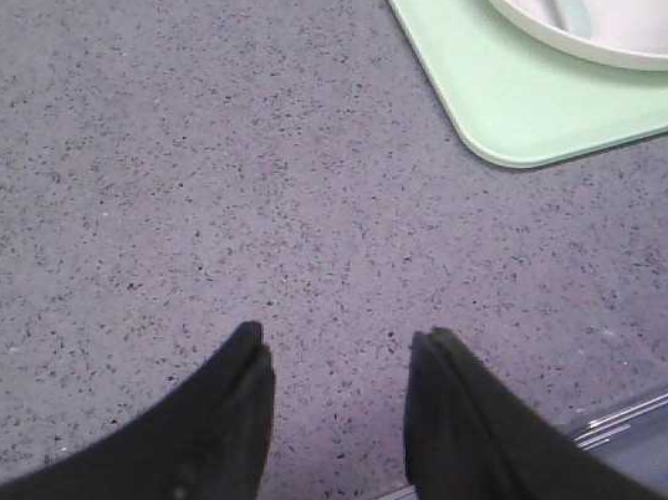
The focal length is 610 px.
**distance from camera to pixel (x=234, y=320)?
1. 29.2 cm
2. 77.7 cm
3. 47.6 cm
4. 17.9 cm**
1.

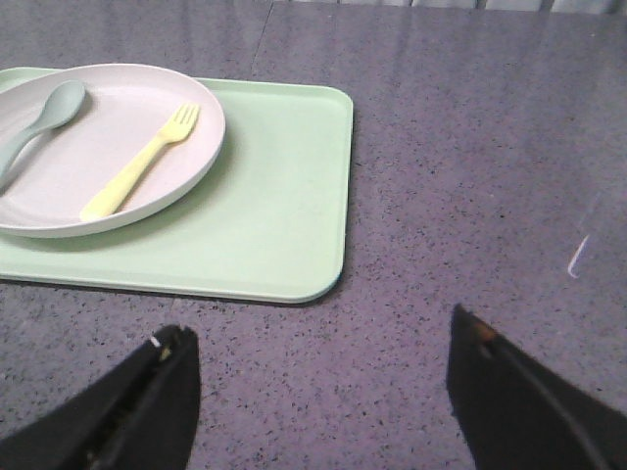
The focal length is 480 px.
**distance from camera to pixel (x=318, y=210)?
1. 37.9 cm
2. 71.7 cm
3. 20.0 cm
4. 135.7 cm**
1.

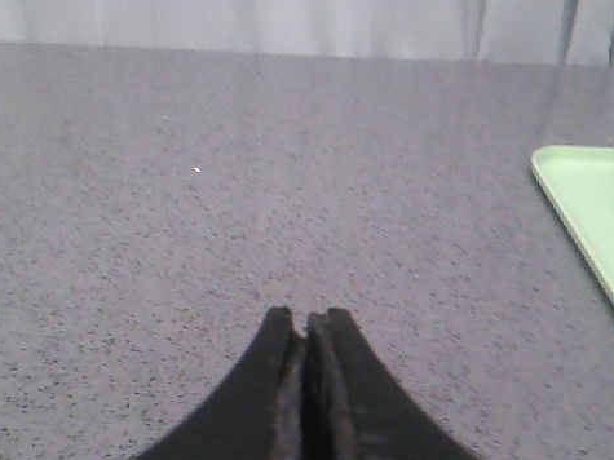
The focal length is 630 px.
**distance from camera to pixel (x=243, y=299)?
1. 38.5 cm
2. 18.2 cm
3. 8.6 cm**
1.

